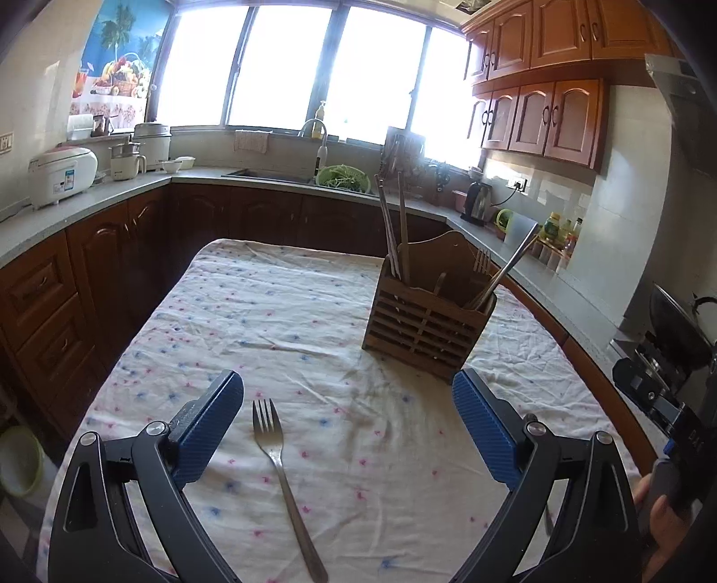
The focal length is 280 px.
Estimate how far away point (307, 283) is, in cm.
51.8
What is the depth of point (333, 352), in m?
0.370
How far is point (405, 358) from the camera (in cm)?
36.8
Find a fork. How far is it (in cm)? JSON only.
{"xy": [267, 428], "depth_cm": 24.3}
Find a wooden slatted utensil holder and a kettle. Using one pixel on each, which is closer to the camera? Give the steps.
Wooden slatted utensil holder: pixel (426, 331), depth ≈ 33.9 cm
Kettle: pixel (479, 195), depth ≈ 129.6 cm
Compare the depths: 33.9 < 129.6
Answer: wooden slatted utensil holder
